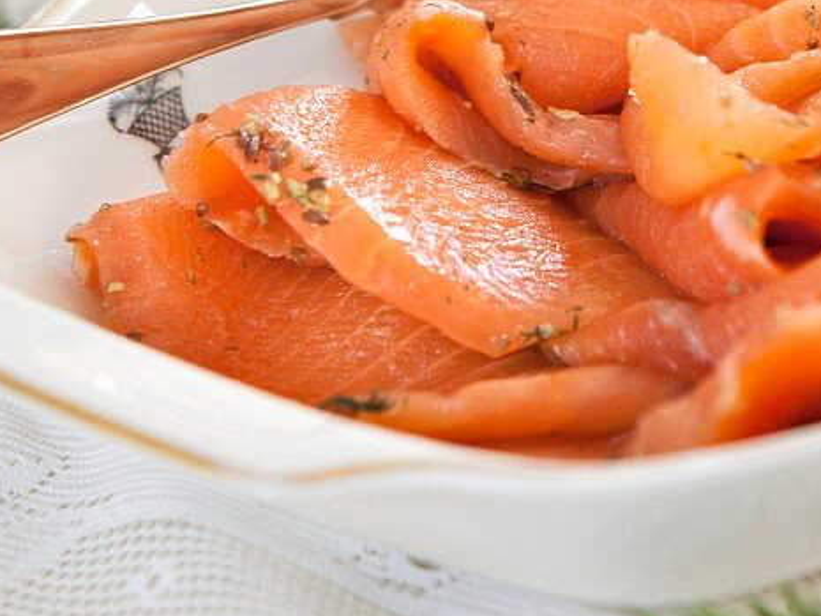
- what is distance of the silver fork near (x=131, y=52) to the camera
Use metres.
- Looks like 0.562 metres.
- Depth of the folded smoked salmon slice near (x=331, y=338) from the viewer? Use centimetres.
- Maybe 52.0 centimetres.
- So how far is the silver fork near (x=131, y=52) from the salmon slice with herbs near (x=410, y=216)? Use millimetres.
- Straight line: 69 millimetres.
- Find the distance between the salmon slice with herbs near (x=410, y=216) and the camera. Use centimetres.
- The camera is 52.6 centimetres from the salmon slice with herbs near (x=410, y=216).
